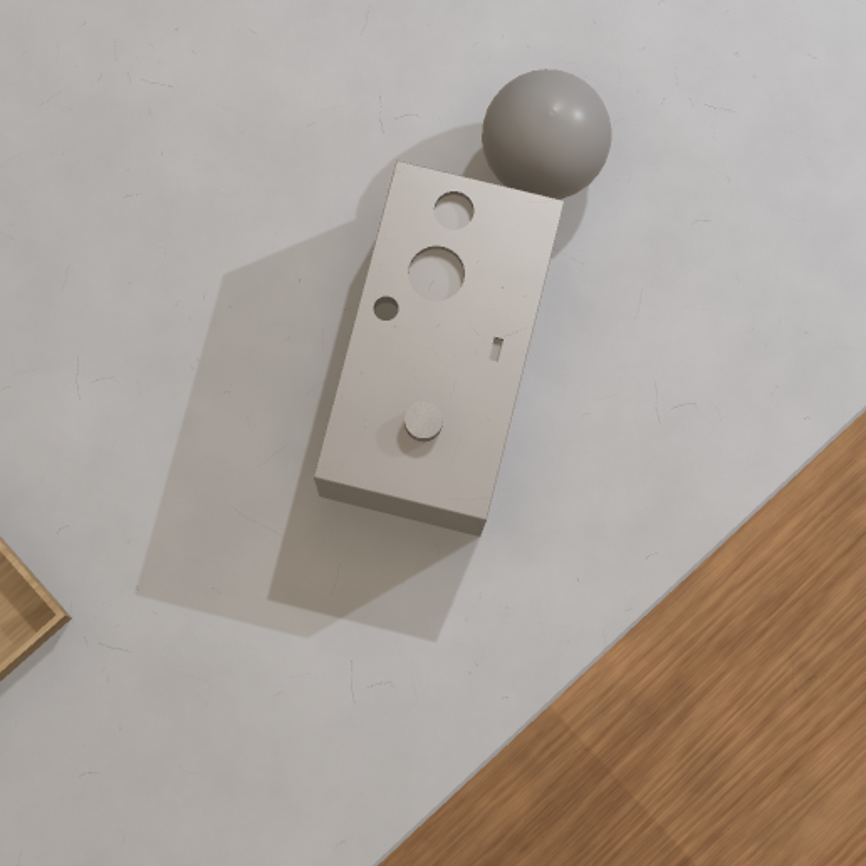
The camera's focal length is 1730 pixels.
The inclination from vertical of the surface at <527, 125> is 66 degrees.
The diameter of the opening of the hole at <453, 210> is 2.0 centimetres.
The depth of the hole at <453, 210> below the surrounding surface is 0.6 centimetres.
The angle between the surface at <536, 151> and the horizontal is 37 degrees.
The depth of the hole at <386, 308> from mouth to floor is 1.2 centimetres.
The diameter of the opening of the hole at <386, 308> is 1.2 centimetres.
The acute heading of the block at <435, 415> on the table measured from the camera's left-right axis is 76 degrees.
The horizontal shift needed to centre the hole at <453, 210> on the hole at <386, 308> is 6.0 centimetres.
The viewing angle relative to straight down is 10 degrees.
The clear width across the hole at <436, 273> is 2.8 centimetres.
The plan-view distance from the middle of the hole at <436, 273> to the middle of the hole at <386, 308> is 3.0 centimetres.
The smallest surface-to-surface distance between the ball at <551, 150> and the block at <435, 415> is 0.9 centimetres.
